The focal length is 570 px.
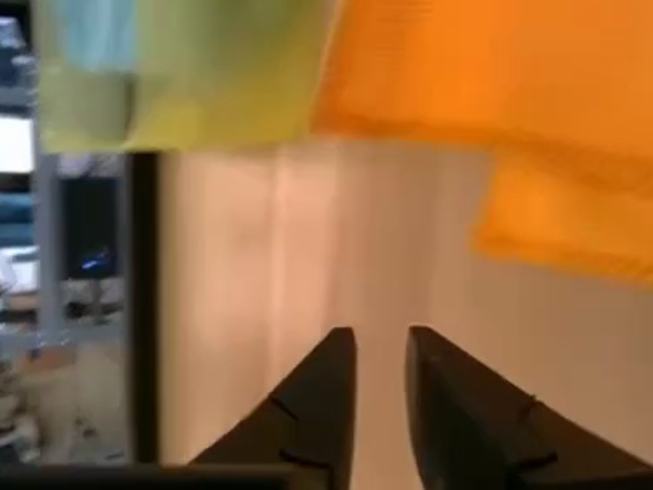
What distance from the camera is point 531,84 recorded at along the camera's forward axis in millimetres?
137

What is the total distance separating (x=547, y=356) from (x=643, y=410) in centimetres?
2.4

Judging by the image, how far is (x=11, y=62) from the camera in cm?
334.4

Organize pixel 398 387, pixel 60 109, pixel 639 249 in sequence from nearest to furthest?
pixel 639 249 → pixel 398 387 → pixel 60 109

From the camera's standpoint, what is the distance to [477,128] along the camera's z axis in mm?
150

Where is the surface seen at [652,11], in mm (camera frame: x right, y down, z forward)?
(65, -47, 114)

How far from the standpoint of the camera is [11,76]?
336.6 centimetres

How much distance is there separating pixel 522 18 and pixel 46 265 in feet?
9.786

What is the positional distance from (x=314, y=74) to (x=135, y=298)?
0.735 ft

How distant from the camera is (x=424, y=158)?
169mm

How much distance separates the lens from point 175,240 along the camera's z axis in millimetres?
344

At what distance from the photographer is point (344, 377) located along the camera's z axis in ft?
0.270

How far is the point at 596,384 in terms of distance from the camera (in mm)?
126

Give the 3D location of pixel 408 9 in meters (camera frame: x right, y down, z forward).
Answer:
(0.024, -0.069, 0.169)

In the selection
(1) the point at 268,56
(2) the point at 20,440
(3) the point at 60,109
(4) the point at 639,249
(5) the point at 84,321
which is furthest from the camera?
(2) the point at 20,440

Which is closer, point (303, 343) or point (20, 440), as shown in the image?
point (303, 343)

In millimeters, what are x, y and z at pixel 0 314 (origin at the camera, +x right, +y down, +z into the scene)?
(-1763, 375, 3032)

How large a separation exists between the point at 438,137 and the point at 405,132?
0.013m

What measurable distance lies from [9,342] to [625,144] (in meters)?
3.258

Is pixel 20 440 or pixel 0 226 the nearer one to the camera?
pixel 0 226

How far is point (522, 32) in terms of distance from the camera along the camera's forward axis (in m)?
0.139

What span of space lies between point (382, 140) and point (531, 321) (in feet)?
0.249

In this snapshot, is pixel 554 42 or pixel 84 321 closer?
pixel 554 42
